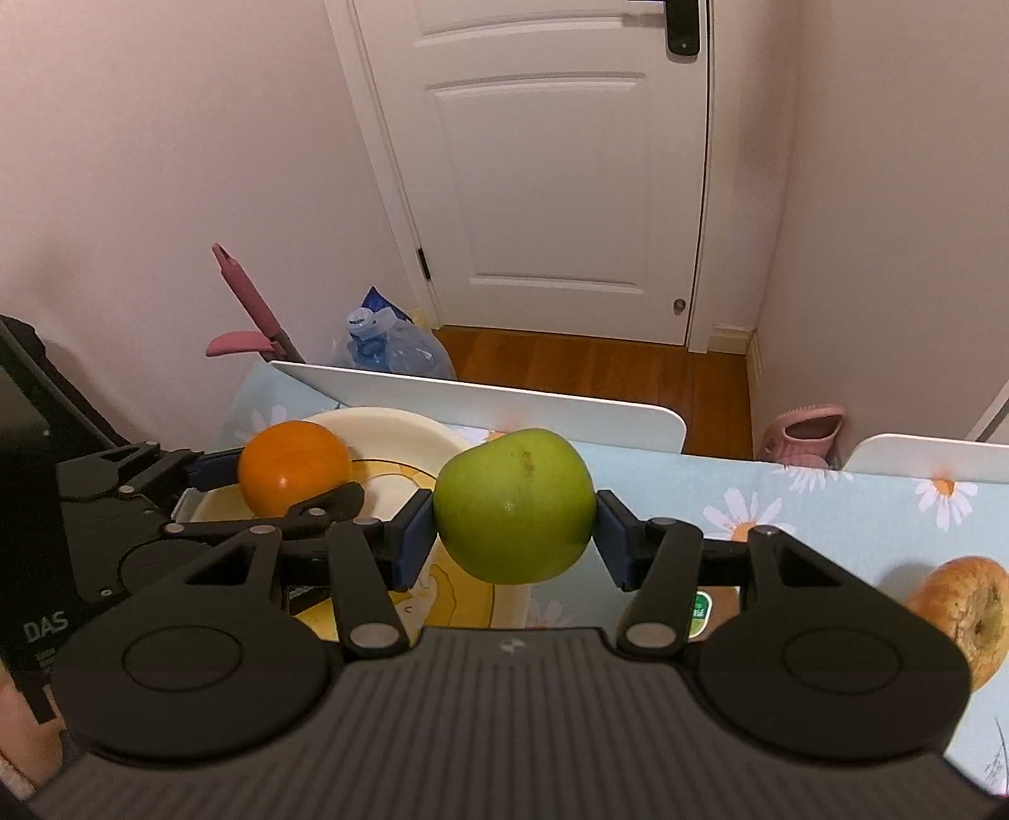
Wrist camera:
**Question:** Identify the one closer to the camera: the orange or the green apple.
A: the green apple
B: the orange
**Answer:** A

**Question:** Could you tell me the width of the green apple?
A: 2.2 cm
B: 1.0 cm
C: 4.4 cm
**Answer:** C

**Question:** From the camera, how far is the daisy-print tablecloth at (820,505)?
A: 9.8 cm
B: 20.9 cm
C: 4.6 cm
D: 2.2 cm
**Answer:** B

**Question:** need distance the daisy-print tablecloth to the orange at (295,467)
A: 80.0 cm
B: 26.9 cm
C: 46.3 cm
D: 15.6 cm
**Answer:** B

